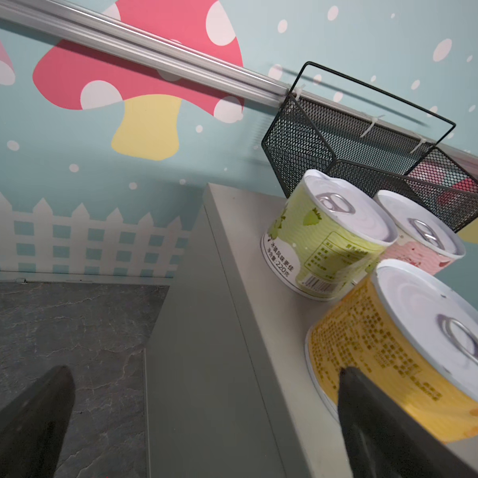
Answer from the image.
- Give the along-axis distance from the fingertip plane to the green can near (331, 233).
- approx. 91 millimetres
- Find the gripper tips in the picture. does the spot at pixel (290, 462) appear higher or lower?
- lower
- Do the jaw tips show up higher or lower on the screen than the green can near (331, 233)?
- lower
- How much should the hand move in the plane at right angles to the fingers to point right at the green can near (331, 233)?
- right 85 millimetres, up 9 millimetres
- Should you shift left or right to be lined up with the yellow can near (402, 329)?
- right
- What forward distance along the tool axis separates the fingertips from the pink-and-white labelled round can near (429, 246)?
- approx. 107 millimetres
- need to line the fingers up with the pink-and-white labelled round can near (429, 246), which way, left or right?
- right
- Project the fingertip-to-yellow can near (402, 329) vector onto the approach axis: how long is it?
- approx. 26 millimetres
